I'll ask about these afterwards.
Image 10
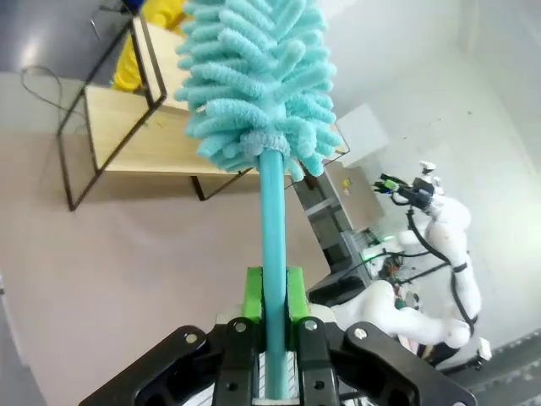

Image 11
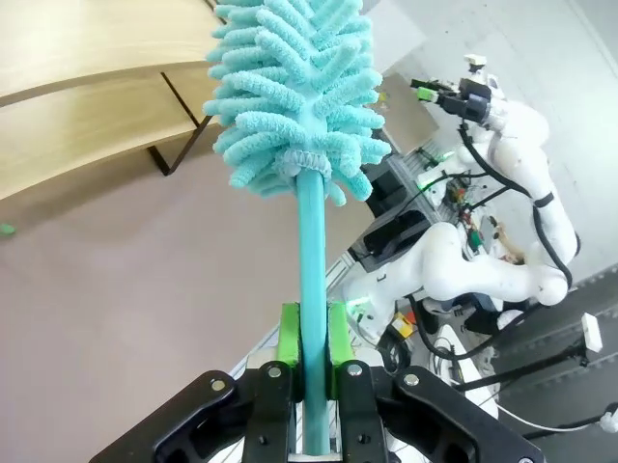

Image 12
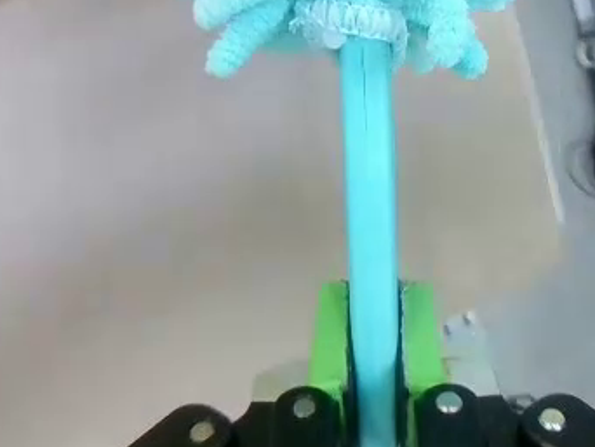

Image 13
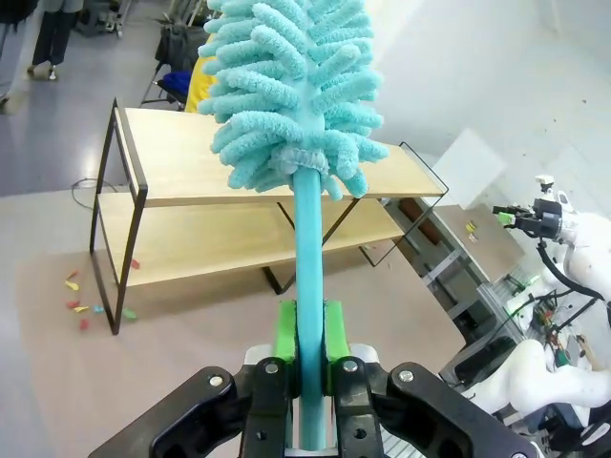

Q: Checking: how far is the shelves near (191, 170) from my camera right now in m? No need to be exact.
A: 0.4
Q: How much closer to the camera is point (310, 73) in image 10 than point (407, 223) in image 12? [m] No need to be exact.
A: 0.5
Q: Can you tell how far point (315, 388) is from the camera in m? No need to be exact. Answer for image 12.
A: 0.1
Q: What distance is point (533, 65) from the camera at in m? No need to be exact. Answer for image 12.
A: 1.7
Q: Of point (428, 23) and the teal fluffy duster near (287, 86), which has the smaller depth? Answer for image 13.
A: teal fluffy duster near (287, 86)
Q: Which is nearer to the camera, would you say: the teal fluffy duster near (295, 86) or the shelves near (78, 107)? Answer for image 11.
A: teal fluffy duster
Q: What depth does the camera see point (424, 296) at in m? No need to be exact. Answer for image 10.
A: 3.3
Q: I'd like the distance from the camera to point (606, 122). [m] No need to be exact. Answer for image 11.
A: 2.4
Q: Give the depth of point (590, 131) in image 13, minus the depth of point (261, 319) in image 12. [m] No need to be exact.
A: 2.0
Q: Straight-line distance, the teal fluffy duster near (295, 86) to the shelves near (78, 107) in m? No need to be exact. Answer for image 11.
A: 0.5
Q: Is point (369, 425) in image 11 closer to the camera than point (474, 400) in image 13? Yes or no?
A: Yes.
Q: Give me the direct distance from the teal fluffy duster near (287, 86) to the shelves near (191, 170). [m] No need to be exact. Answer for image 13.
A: 0.4
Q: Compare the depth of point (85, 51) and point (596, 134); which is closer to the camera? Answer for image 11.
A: point (85, 51)
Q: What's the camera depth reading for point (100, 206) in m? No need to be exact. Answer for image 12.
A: 0.5
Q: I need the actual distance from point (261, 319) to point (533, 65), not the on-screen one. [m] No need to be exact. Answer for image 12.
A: 1.4
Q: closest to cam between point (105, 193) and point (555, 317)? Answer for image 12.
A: point (105, 193)
